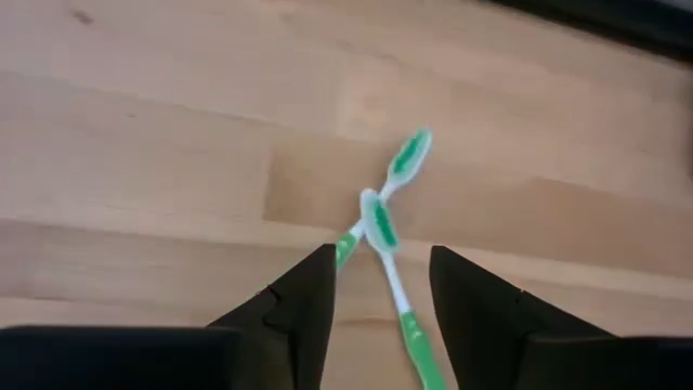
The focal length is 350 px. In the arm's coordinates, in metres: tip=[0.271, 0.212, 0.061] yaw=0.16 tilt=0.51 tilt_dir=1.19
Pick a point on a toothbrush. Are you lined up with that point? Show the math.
Toothbrush: at (379, 228)
Where the gripper would land: (334, 248)
Error right in the picture ≈ 0.021 m
Error up in the picture ≈ 0.010 m
Picture right, in the arm's axes = (cos(yaw), sin(yaw)) = (cos(0.16), sin(0.16)) = (0.987, 0.159)
Picture up, in the arm's axes = (-sin(yaw), cos(yaw)) = (-0.159, 0.987)
Move = error right × picture right + error up × picture up = 0.021 × (0.987, 0.159) + 0.010 × (-0.159, 0.987) = (0.019, 0.013) m
Target = tip + move = (0.271, 0.212) + (0.019, 0.013) = (0.290, 0.225) m
Length of the move = √(0.019² + 0.013²) = 0.023 m
Lined up (within 0.02 m)? 0.023 ≥ 0.02, so no
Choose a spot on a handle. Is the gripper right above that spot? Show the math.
Handle: at (419, 350)
Where the gripper would land: (334, 248)
Error right in the picture ≈ 0.042 m
Error up in the picture ≈ -0.051 m
Picture right, in the arm's axes = (cos(yaw), sin(yaw)) = (cos(0.16), sin(0.16)) = (0.987, 0.159)
Picture up, in the arm's axes = (-sin(yaw), cos(yaw)) = (-0.159, 0.987)
Move = error right × picture right + error up × picture up = 0.042 × (0.987, 0.159) + (-0.051) × (-0.159, 0.987) = (0.050, -0.044) m
Target = tip + move = (0.271, 0.212) + (0.050, -0.044) = (0.321, 0.168) m
Length of the move = √(0.050² + (-0.044)²) = 0.067 m
Lined up (within 0.02 m)? 0.067 ≥ 0.02, so no
